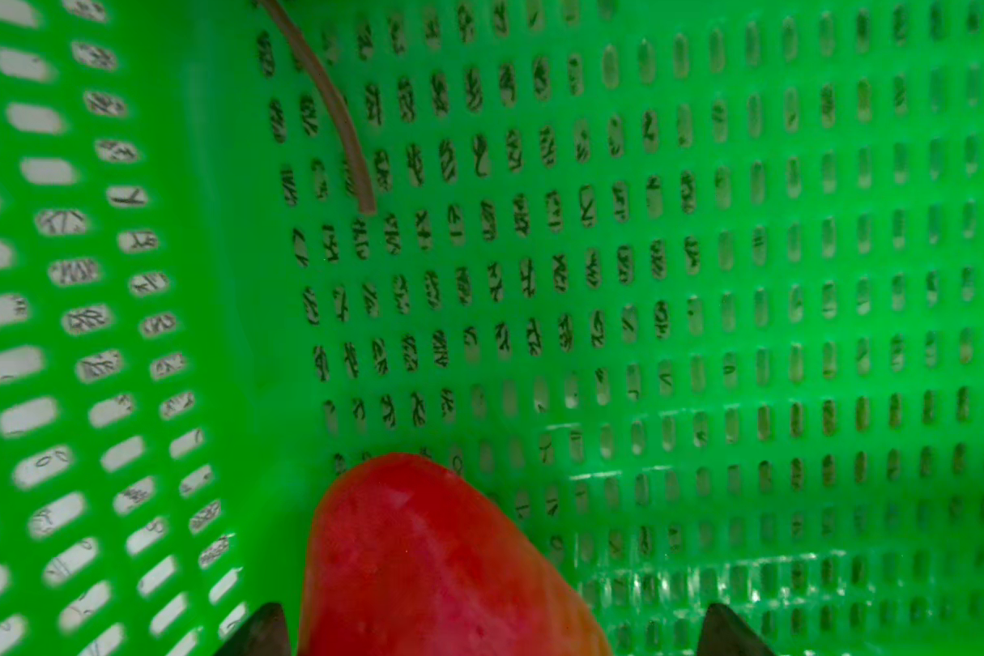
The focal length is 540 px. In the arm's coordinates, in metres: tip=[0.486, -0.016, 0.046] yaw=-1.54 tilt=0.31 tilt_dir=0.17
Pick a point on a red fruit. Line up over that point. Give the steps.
Red fruit: pixel (457, 612)
Going straight down, the gripper lands at: (491, 636)
Gap right in the picture ≈ -0.006 m
Gap up in the picture ≈ 0.005 m
Picture right, in the arm's axes = (cos(yaw), sin(yaw)) = (cos(-1.54), sin(-1.54)) = (0.031, -1.000)
Picture up, in the arm's axes = (-sin(yaw), cos(yaw)) = (1.000, 0.031)
Move = gap right × picture right + gap up × picture up = -0.006 × (0.031, -1.000) + 0.005 × (1.000, 0.031) = (0.005, 0.006) m
Goal = tip + move = (0.486, -0.016) + (0.005, 0.006) = (0.491, -0.010) m
Distance to move = √(0.005² + 0.006²) = 0.008 m
Lined up before the move (within 0.02 m)? 0.008 < 0.02, so yes
